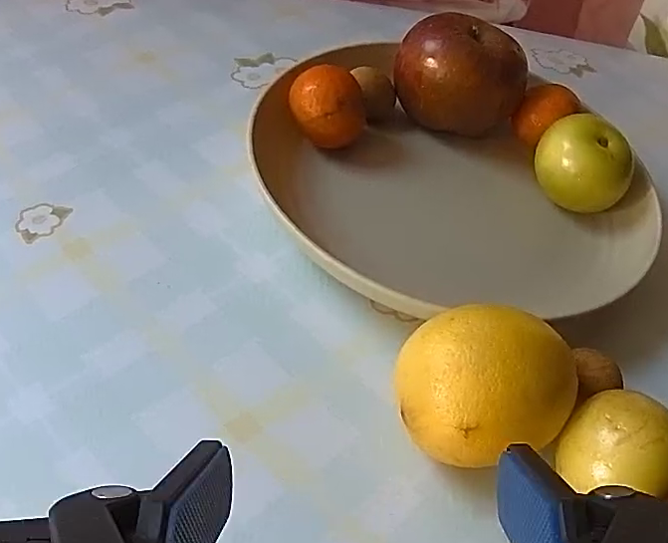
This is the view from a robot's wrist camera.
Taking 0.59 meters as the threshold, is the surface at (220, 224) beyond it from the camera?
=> No.
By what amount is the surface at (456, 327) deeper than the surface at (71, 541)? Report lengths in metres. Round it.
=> It's 0.15 meters deeper.
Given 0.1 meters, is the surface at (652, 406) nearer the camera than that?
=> No.
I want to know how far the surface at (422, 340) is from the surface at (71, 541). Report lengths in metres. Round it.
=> Straight line: 0.16 meters.
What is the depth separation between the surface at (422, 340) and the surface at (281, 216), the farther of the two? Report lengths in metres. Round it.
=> My estimate is 0.05 meters.
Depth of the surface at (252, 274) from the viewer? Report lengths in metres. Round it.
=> The surface at (252, 274) sits about 0.30 meters away.
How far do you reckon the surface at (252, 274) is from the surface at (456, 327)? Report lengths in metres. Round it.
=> ~0.10 meters
